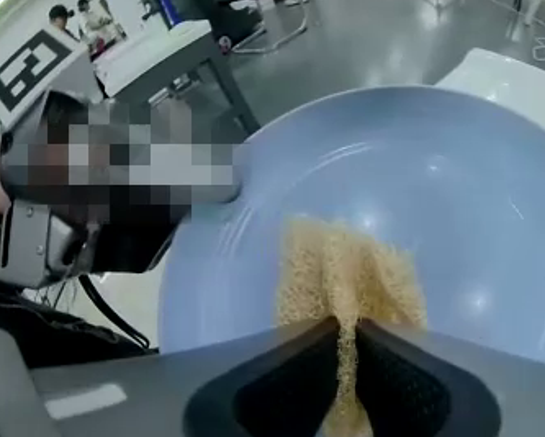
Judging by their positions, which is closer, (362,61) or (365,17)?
(362,61)

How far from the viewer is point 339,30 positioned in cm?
152.2

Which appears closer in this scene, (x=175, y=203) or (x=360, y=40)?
(x=175, y=203)

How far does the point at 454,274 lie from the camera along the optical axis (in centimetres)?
11.0

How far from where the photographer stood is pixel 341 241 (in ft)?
0.378

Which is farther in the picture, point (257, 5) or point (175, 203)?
point (257, 5)

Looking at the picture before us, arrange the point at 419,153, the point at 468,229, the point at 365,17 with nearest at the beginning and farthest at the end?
1. the point at 468,229
2. the point at 419,153
3. the point at 365,17

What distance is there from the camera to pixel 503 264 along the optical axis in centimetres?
9.4

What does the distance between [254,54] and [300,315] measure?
2.134 m

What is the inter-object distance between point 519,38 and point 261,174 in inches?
72.49

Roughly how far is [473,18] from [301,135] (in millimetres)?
2041

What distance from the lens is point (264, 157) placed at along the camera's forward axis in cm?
17.4

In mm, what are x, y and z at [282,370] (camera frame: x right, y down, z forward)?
(1, 47, 72)

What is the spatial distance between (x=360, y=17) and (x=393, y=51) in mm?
746

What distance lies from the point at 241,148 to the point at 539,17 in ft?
7.613

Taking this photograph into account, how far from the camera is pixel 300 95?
1.258 m

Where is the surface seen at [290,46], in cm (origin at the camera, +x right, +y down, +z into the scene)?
(6.9, -127.8, 163.1)

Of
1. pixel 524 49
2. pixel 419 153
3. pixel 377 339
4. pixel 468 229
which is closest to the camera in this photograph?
pixel 377 339

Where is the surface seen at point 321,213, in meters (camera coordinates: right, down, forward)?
(0.032, -0.003, 0.164)

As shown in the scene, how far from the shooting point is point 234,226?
168mm

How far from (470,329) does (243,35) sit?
247.4cm

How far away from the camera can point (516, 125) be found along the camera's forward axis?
96 millimetres

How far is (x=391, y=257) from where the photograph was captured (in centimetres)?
10.7
